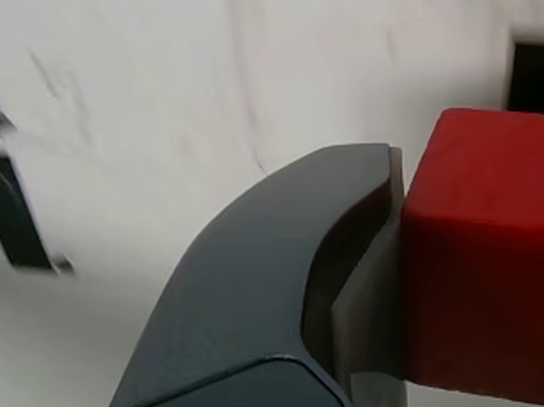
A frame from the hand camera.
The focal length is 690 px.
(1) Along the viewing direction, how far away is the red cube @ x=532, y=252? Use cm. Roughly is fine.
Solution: 10 centimeters
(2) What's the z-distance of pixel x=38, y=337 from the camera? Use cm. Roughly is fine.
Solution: 32 centimeters
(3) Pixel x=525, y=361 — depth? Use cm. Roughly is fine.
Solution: 11 centimeters
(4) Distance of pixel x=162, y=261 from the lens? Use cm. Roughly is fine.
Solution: 27 centimeters
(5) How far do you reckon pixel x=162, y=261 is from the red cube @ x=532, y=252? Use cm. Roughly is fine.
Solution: 19 centimeters
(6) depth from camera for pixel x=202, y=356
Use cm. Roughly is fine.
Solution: 8 centimeters
